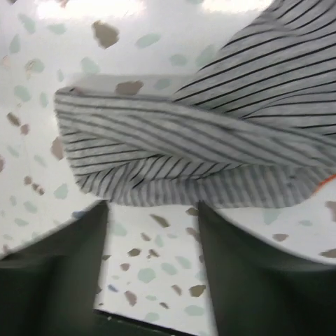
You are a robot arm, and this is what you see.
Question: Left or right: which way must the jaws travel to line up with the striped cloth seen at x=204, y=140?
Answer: Right

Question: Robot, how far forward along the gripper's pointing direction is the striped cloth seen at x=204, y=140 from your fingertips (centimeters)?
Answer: 2.3 cm

